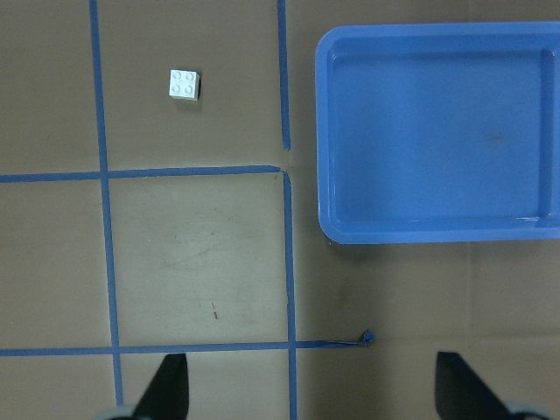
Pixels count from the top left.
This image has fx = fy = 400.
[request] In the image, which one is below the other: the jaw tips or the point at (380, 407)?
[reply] the point at (380, 407)
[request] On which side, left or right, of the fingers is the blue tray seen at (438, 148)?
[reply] right
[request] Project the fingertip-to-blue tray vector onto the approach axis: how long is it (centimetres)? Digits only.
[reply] 37.7
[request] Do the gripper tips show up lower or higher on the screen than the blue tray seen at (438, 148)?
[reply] lower
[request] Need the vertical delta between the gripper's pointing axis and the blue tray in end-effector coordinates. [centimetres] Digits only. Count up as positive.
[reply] 10.0
